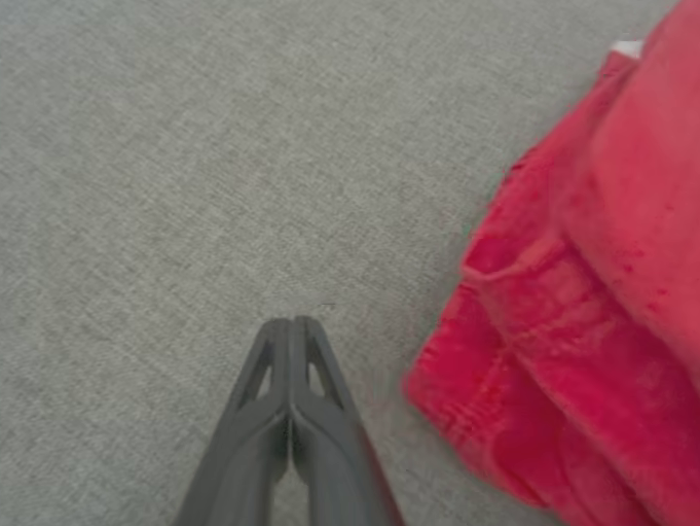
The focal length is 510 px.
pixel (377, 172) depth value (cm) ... 14.2
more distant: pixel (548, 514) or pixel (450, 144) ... pixel (450, 144)
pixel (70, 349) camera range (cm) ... 11.4
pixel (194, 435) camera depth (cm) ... 10.8
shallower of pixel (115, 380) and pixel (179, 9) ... pixel (115, 380)
